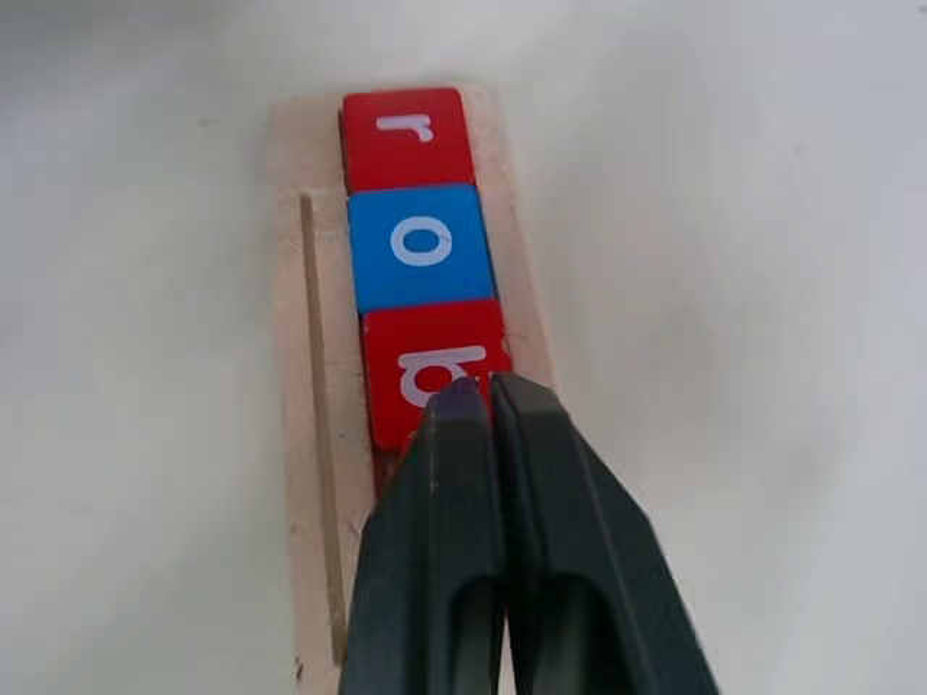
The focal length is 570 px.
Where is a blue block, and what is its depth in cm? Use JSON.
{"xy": [420, 252], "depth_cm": 12.8}
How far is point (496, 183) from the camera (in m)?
0.150
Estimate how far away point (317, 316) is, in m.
0.131
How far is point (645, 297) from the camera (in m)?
0.145
